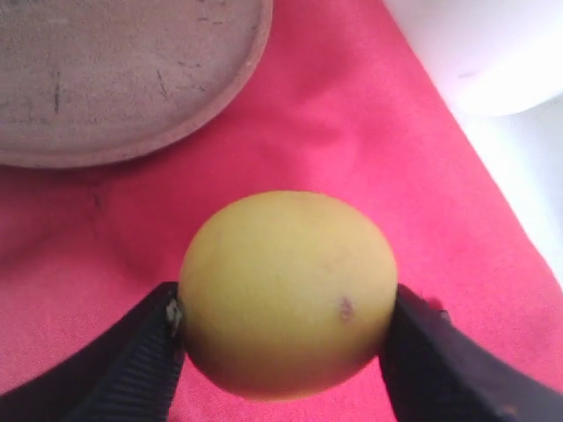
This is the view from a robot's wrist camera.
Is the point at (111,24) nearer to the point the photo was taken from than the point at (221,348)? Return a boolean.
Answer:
False
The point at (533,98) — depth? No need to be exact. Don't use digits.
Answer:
Eighteen centimetres.
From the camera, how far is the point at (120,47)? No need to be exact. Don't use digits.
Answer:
Sixteen centimetres.
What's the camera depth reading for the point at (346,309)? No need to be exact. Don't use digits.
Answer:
Nine centimetres.
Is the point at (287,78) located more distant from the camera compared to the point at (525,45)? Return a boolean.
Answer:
True
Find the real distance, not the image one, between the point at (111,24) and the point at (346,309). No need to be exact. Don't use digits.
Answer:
Thirteen centimetres.
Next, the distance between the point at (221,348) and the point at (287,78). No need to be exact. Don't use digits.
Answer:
Eleven centimetres.
